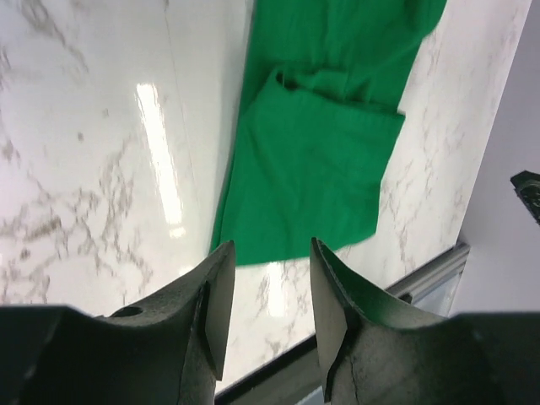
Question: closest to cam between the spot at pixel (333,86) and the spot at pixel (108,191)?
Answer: the spot at pixel (108,191)

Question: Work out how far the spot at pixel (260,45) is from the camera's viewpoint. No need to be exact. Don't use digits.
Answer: twenty-five centimetres

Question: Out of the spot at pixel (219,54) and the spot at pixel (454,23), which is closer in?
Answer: the spot at pixel (219,54)

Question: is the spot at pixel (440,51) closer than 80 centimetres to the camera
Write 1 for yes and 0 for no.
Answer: 1

